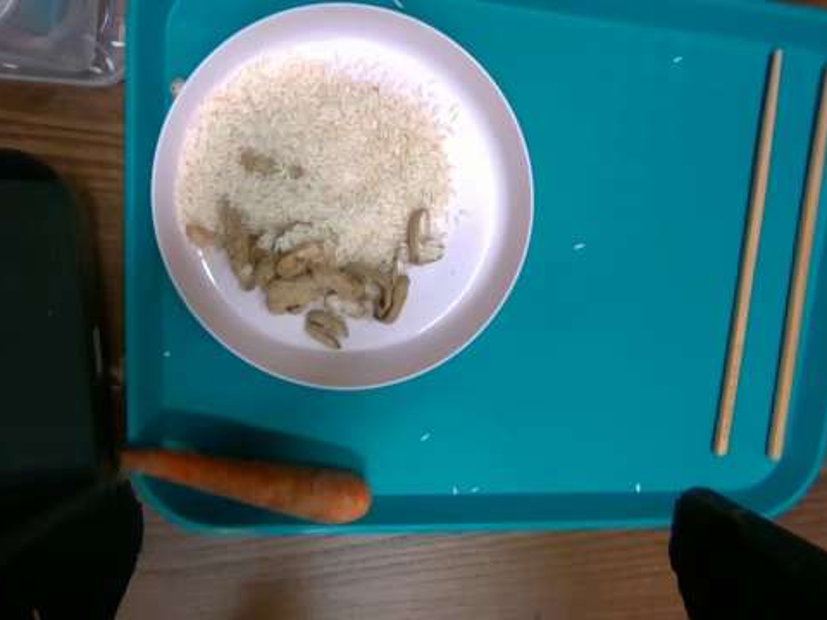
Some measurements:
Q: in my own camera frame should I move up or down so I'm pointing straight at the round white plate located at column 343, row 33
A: up
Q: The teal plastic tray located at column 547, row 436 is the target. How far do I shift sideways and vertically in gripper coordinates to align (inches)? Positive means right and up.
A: 3.2, -5.5
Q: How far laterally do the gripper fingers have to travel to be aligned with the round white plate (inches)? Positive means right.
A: -1.2
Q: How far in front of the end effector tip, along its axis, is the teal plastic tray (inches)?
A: 7.6
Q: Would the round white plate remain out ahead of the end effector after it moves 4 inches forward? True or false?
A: True
